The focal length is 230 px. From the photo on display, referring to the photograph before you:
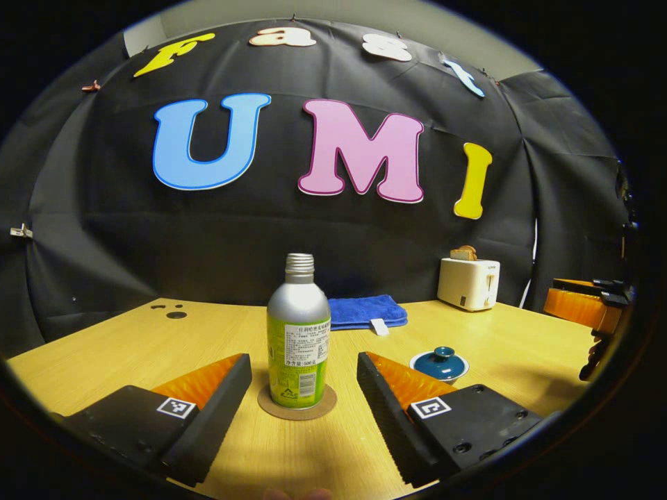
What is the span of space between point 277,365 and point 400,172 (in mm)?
565

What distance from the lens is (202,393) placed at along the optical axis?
0.076 m

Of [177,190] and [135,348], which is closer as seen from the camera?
[135,348]

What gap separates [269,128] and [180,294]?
0.556 metres

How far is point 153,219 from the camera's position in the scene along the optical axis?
1.443 feet

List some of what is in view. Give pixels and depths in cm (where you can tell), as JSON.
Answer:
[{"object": "teal teacup", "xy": [440, 362]}, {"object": "round brown coaster", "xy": [277, 411], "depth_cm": 17.9}, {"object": "white toaster", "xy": [468, 281], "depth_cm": 55.8}, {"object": "folded blue towel", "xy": [366, 310], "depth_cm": 52.0}, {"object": "wooden table", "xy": [124, 354]}, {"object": "silver water bottle", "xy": [298, 340]}]

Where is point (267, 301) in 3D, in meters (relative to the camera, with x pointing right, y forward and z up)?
(-0.174, 0.556, -0.157)

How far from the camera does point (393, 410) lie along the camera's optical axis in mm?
73

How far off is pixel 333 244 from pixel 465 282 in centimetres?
41.4

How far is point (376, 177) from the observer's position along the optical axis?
54.1 cm

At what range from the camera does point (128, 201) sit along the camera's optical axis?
0.410 metres

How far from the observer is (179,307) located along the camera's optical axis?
1.559 ft

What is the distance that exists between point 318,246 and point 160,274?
450mm

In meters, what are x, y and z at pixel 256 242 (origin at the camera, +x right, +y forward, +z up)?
(-0.185, 0.514, 0.021)

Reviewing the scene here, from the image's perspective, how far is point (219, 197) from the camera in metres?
0.472

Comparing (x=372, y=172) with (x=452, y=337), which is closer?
(x=452, y=337)

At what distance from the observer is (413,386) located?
0.307ft

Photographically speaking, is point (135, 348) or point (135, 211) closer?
point (135, 348)
